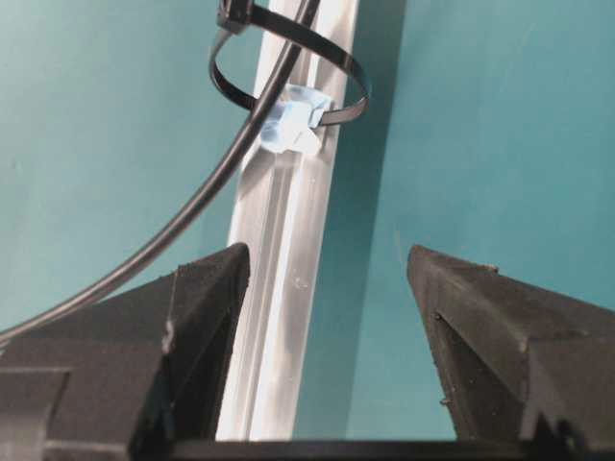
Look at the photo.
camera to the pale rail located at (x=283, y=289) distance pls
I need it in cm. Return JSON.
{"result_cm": 20}
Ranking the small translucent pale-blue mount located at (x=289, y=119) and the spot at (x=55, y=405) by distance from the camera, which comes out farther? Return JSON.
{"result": "small translucent pale-blue mount located at (x=289, y=119)"}
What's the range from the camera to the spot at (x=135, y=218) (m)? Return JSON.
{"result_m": 0.22}
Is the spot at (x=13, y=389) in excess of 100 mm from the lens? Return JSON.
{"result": false}
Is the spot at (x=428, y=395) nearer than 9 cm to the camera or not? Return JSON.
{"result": false}
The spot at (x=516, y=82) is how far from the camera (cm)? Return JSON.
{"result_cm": 24}
